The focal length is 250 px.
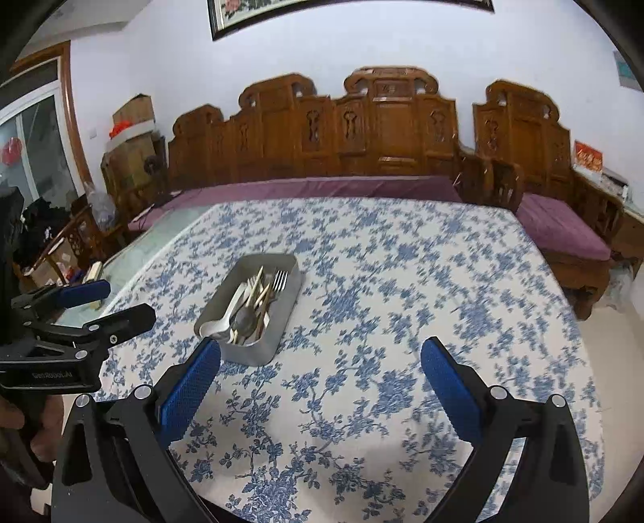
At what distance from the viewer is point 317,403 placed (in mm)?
280

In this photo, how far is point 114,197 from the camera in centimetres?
136.3

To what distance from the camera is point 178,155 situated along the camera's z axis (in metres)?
1.61

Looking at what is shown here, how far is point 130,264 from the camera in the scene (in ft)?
2.13

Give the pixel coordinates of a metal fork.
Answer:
(280, 280)

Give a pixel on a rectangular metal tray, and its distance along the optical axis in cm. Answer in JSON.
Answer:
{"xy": [263, 350], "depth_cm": 31.9}

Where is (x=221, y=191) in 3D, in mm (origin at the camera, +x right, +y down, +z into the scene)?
(-644, -518, 1461)

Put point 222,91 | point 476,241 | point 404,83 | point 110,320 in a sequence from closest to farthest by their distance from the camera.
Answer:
point 110,320 < point 476,241 < point 404,83 < point 222,91

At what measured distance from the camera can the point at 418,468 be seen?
0.19 meters

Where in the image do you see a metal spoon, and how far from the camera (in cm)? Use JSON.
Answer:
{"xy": [242, 318], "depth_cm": 39.0}

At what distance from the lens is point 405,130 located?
3.686 feet

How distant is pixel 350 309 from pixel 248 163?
143.1cm

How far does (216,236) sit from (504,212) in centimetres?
89.1

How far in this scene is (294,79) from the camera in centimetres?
114.4

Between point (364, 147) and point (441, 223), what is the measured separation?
0.86 metres

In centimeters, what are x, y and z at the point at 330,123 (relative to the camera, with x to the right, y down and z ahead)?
(5.6, -84.4, 123.2)

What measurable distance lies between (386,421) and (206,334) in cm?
29.0

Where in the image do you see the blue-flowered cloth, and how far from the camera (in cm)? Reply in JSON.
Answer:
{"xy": [382, 281], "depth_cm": 44.3}

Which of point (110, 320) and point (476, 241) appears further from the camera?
point (476, 241)

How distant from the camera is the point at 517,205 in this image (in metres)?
0.65

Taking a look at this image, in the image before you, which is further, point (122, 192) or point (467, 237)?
point (122, 192)
